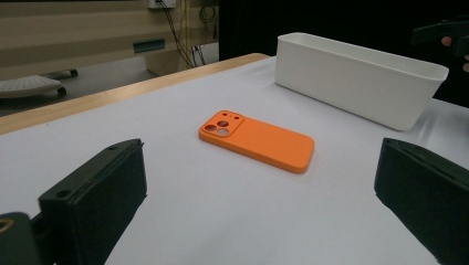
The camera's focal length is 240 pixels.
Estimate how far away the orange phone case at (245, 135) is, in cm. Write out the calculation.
Real span ~ 14.8 cm
Edges: (206, 122), (310, 157)
Span in the image = sqrt((310 - 206)**2 + (157 - 122)**2) = 110 px
Depth = focal length * real span / span in the image = 240 * 14.8 / 110 = 32.3 cm
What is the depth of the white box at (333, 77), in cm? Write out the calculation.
Real span ~ 25.7 cm
Edges: (276, 64), (429, 100)
Span in the image = sqrt((429 - 276)**2 + (100 - 64)**2) = 157 px
Depth = focal length * real span / span in the image = 240 * 25.7 / 157 = 39.3 cm
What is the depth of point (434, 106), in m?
0.479
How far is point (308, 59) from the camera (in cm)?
43.7
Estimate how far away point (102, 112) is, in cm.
37.2
